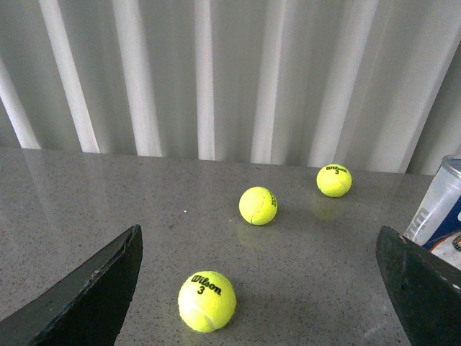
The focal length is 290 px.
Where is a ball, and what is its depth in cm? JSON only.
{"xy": [207, 301], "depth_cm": 31.4}
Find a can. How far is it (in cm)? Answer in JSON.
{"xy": [441, 213], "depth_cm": 32.0}
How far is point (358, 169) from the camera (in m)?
0.733
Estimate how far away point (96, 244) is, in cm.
45.6
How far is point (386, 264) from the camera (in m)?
0.094
